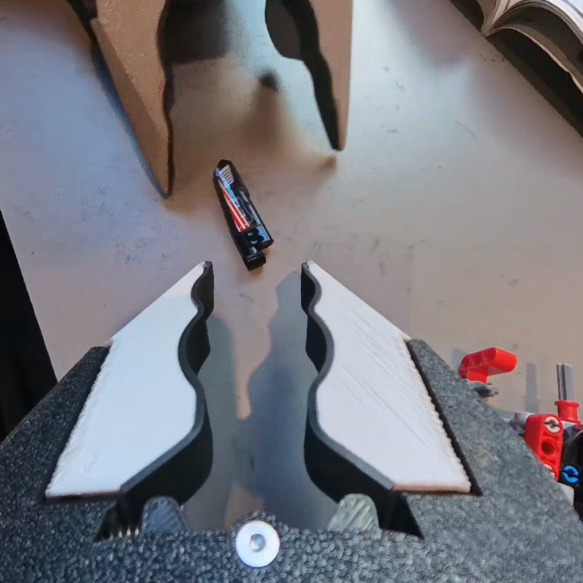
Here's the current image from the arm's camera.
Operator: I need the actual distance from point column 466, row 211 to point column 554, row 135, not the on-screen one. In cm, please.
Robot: 7.6 cm
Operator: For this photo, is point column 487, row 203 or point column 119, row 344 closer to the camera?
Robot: Point column 119, row 344
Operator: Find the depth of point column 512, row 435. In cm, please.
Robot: 7.4 cm
